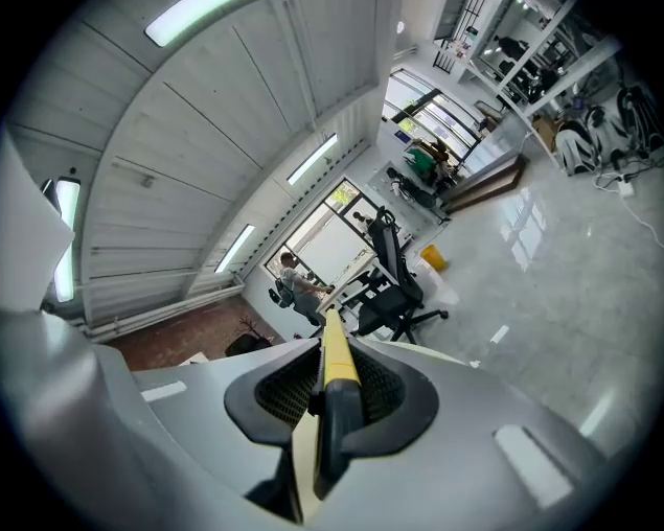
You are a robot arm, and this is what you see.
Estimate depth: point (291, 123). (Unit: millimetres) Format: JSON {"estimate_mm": 1899}
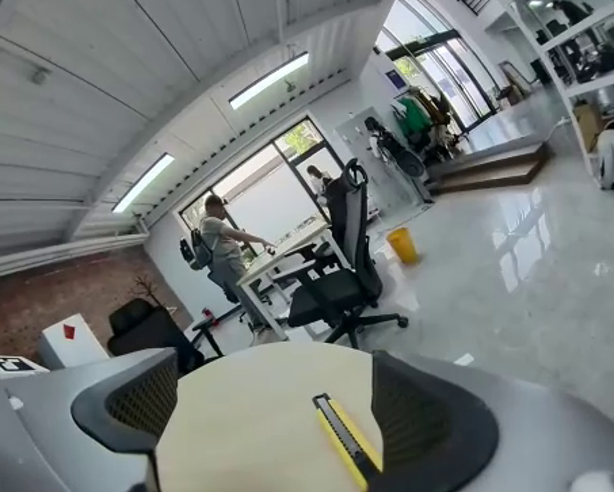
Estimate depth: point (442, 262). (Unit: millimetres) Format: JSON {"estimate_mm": 1629}
